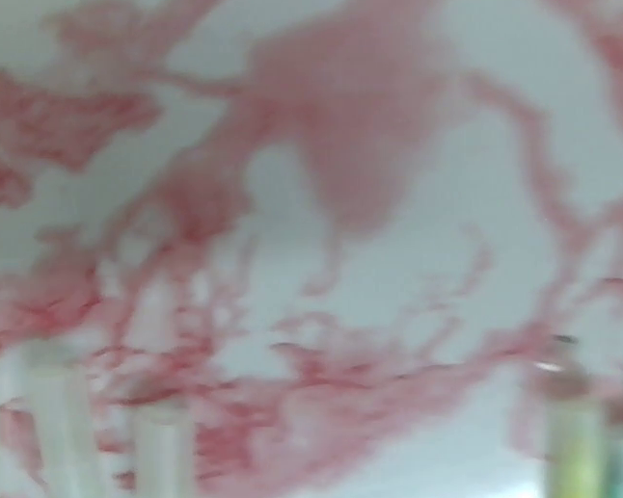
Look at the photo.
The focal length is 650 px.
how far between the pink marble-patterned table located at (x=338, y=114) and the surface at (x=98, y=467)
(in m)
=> 0.113 m.
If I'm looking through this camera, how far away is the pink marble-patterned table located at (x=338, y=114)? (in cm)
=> 16.5 cm.
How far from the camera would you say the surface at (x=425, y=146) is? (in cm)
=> 16.9 cm.
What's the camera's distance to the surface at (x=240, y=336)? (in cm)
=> 16.5 cm.
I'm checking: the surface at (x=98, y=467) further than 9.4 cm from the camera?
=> Yes.
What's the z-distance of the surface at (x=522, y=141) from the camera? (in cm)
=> 17.3 cm.
